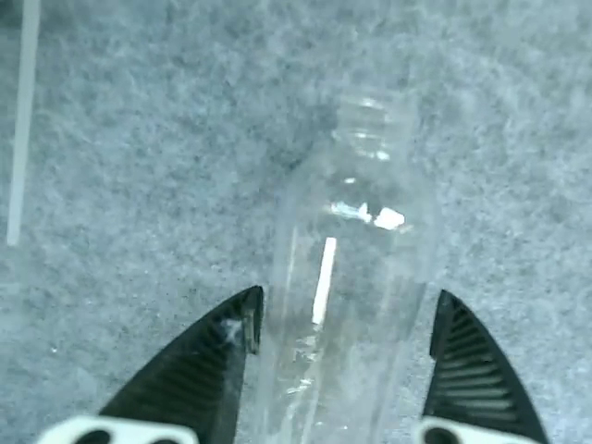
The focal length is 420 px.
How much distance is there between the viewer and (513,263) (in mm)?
133

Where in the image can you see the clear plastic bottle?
(351, 242)

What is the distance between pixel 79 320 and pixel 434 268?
12.4cm

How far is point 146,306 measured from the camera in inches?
5.71

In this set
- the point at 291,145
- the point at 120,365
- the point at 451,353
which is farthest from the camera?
the point at 120,365

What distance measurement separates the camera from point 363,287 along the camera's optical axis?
0.127 metres

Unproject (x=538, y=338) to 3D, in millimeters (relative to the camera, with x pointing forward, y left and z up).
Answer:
(145, -80, -40)

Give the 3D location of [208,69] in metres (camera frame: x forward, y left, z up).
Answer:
(0.112, 0.026, 0.041)

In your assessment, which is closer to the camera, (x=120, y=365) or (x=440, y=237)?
(x=440, y=237)

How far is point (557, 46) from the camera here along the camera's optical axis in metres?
0.106

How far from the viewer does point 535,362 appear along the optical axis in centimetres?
15.0

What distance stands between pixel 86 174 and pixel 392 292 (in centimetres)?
9.9

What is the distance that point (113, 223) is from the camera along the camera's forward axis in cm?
13.2

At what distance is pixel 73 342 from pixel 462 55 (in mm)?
159

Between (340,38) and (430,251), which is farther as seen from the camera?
(430,251)

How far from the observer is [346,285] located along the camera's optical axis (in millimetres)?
127

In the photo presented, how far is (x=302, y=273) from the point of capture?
0.126 m

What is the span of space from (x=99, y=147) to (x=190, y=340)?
6.4cm
